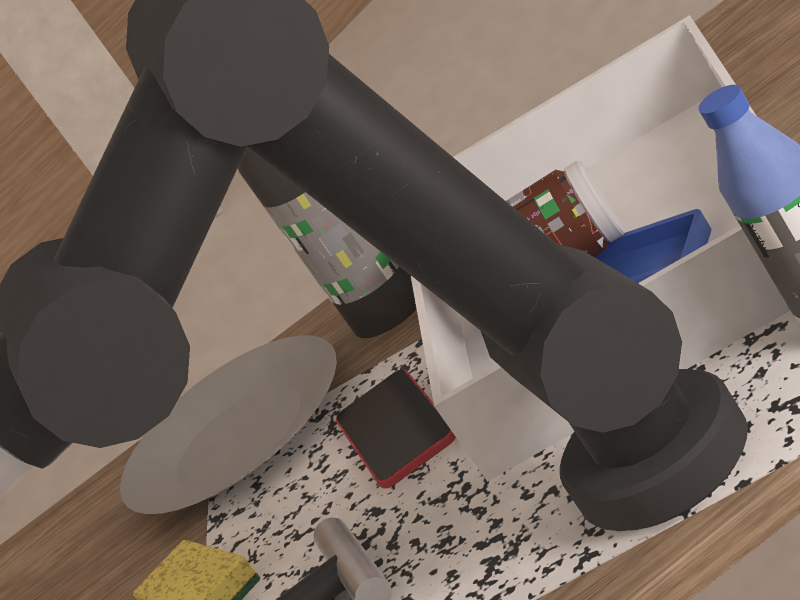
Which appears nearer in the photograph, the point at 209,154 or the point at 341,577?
the point at 209,154

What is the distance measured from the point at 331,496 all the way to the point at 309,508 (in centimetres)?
2.0

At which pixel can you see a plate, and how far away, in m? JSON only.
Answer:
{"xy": [228, 424], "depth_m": 1.761}

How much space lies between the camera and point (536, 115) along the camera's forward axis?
68.88 inches

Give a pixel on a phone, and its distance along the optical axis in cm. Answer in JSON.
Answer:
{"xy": [394, 428], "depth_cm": 157.4}

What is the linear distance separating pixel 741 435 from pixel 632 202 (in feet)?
1.345

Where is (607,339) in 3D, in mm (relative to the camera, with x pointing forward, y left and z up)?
(1238, -129, -25)

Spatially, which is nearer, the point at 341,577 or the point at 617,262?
the point at 341,577

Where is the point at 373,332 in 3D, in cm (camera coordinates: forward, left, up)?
(174.8, 2.3, -2.8)

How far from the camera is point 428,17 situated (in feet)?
16.541

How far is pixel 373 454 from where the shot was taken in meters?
1.559

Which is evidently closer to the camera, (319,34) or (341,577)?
(319,34)

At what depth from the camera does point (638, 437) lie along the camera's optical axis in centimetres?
128.3

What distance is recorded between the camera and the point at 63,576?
5.624ft

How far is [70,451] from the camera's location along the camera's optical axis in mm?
4097

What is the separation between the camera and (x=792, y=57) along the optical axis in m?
1.732

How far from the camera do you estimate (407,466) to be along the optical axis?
1517 millimetres

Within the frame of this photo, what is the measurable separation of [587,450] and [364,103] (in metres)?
0.295

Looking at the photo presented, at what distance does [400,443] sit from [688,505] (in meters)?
0.329
